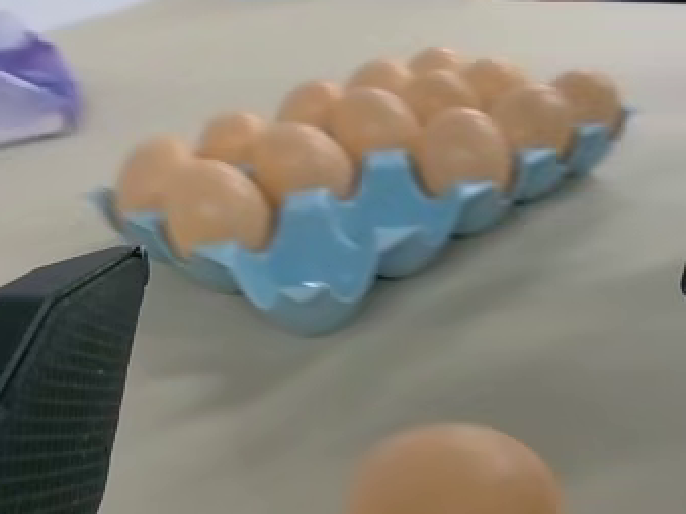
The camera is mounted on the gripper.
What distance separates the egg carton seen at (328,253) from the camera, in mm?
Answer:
272 millimeters
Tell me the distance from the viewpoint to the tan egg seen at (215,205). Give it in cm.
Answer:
29.1 centimeters
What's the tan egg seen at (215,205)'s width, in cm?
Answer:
4.0 centimeters
